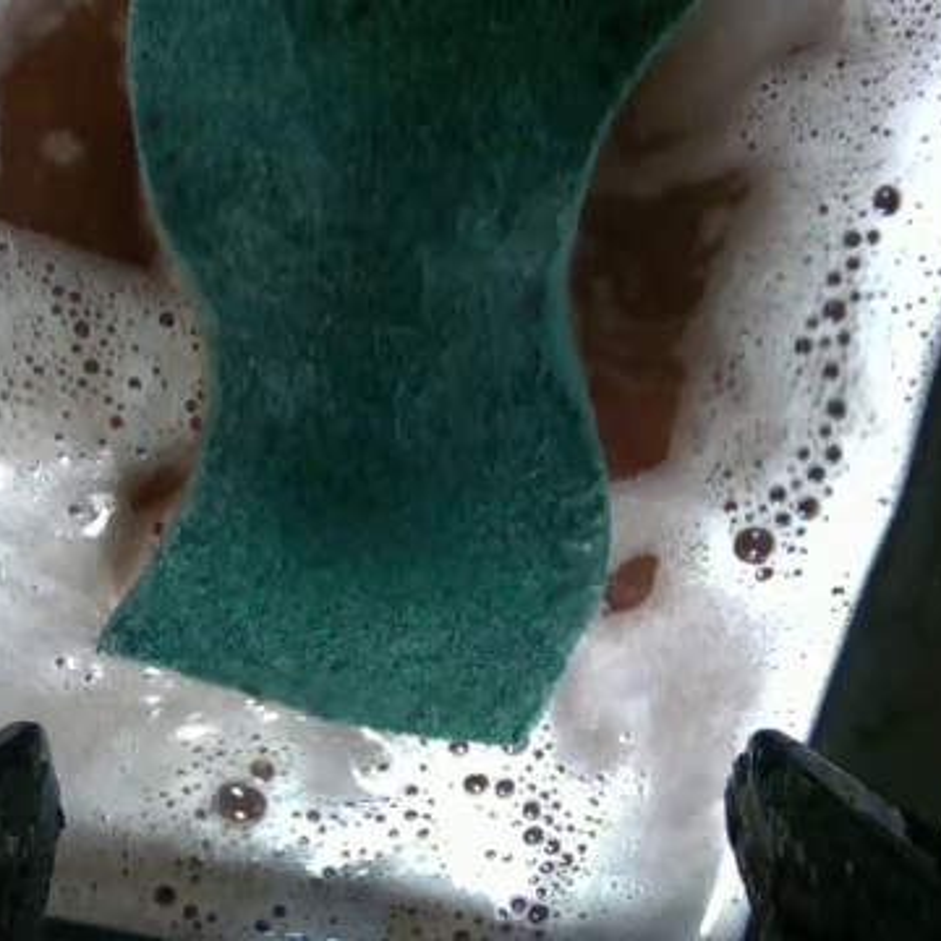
Q1. Estimate the gripper-frame move that brings the fingertips to the green sponge at <369, 586>. Use a full sentence.
A1. Expressed in the hand's own frame, the displacement to the green sponge at <369, 586> is 0.3 centimeters left, 0.6 centimeters up and 2.8 centimeters forward.

